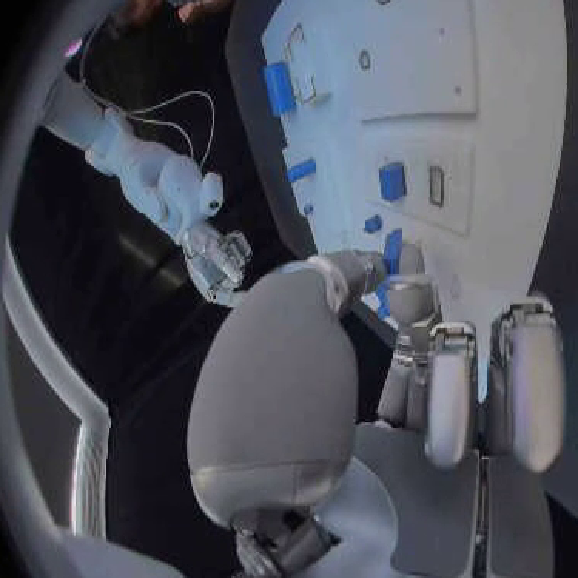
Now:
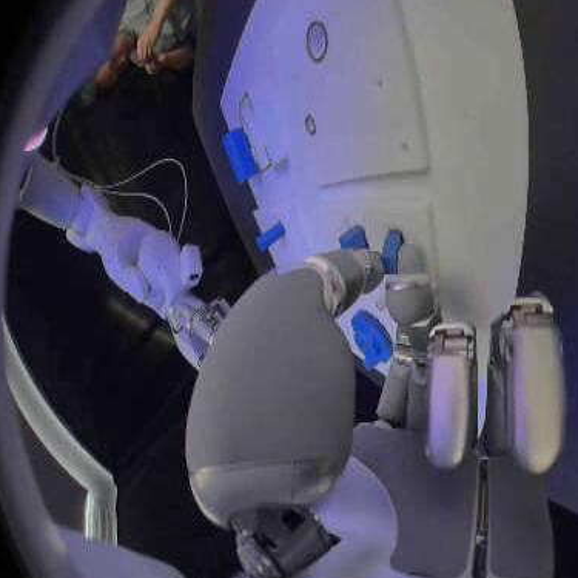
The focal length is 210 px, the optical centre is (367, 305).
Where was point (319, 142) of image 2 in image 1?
[371, 78]
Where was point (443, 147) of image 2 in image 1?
[491, 99]
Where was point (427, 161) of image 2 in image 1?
[477, 106]
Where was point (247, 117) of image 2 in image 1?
[295, 49]
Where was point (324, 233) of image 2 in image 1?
[358, 170]
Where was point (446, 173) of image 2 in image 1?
[491, 123]
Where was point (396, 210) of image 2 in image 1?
[439, 150]
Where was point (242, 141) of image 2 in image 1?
[282, 74]
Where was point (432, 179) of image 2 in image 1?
[478, 125]
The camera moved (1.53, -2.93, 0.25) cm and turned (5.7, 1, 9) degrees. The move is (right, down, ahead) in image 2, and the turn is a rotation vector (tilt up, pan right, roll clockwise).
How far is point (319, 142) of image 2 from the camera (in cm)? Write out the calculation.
Same point in image 1: (371, 78)
Lens distortion: too large to triangulate
Depth ≈ 13.7 cm
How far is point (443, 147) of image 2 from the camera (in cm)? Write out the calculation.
Same point in image 1: (491, 99)
Lens distortion: too large to triangulate
Depth ≈ 9.2 cm
